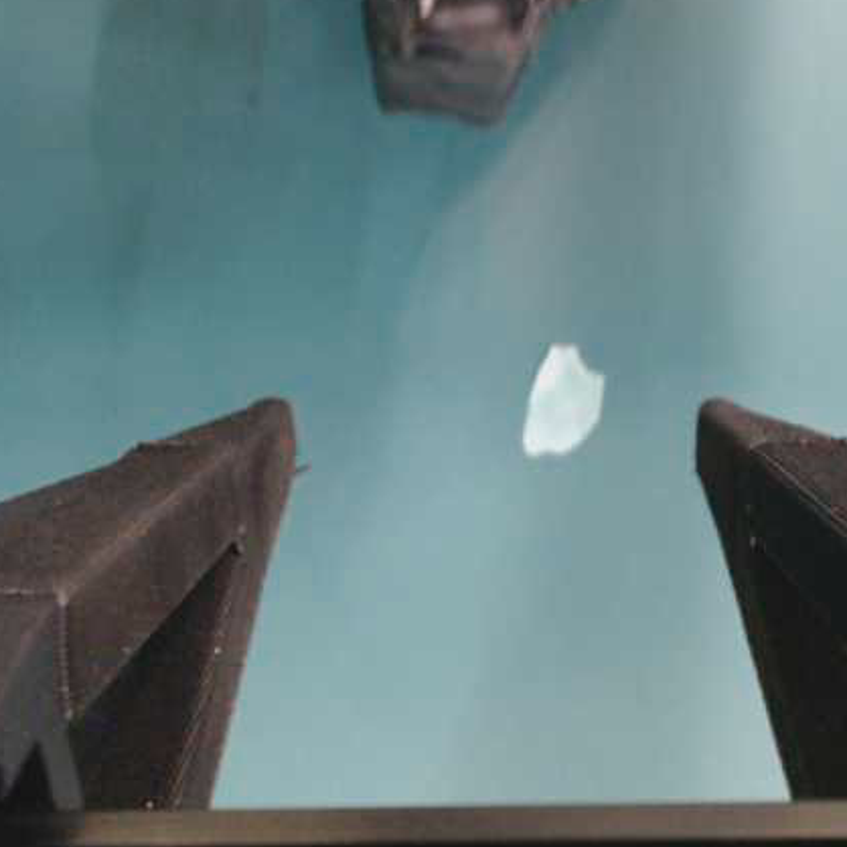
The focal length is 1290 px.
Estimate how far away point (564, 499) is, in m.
0.206
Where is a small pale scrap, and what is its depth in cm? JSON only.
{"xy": [560, 402], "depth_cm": 20.8}
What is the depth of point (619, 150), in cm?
21.4
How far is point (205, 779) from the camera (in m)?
0.131
